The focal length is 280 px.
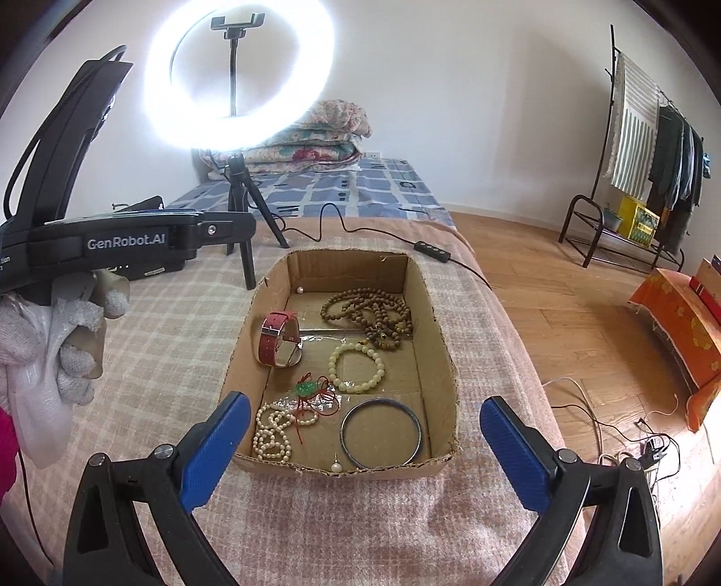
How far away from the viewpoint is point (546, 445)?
67 mm

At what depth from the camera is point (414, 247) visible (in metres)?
0.491

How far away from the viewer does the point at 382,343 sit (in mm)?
301

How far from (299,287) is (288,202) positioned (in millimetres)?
498

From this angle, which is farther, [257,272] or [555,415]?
[555,415]

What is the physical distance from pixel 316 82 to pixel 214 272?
33.6cm

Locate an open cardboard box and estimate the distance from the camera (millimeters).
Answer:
(444, 361), 218 millimeters

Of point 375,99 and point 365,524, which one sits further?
point 375,99

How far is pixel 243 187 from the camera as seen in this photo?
1.168 ft

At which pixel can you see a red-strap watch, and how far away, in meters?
[278, 340], 0.249 meters

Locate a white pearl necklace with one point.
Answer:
(273, 433)

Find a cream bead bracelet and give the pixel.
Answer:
[357,366]

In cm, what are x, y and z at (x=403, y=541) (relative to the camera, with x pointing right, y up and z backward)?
(3.0, -16.9, -15.2)

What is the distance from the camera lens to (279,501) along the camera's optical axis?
176mm

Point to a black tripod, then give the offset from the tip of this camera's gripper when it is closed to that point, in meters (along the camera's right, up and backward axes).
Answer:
[237, 191], offset (-0.187, 0.218, -0.225)

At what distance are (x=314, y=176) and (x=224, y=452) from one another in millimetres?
1096

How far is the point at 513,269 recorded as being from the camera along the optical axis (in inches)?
44.36

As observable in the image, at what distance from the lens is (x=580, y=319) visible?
0.878 meters

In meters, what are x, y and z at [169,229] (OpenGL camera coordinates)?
(-0.082, 0.035, -0.093)

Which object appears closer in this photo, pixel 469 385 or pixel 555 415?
pixel 469 385

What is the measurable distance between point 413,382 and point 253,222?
205 millimetres

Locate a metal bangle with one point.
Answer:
(381, 433)

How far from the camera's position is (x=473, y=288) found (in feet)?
1.304
